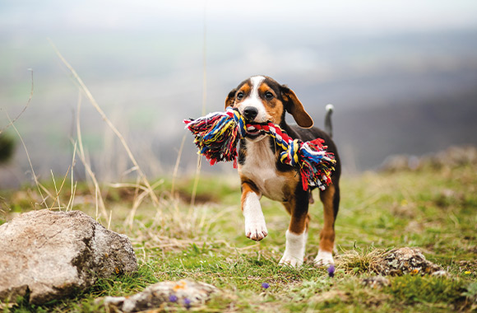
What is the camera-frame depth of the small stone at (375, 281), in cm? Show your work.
Edges: (361, 283), (389, 280)
True size across the line of sight ≈ 20.1 cm
Size in the image = √((389 − 361)² + (283 − 280)²) = 28 px
Focal length ≈ 430 px
Distance = focal length × true size ÷ size in the image = 430 × 20.1 ÷ 28 = 308.7 cm
